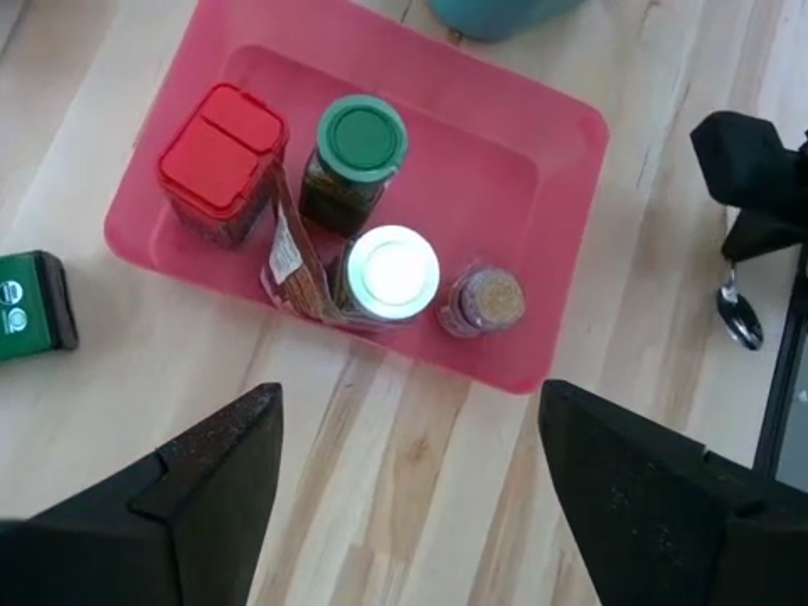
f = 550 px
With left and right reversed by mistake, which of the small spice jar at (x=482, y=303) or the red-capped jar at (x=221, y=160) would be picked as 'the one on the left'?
The small spice jar.
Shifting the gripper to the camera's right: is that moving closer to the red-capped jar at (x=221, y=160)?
No.
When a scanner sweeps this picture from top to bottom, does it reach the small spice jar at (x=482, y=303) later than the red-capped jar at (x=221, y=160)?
Yes.
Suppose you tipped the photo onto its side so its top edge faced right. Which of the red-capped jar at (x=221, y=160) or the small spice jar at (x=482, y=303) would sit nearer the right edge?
The red-capped jar.
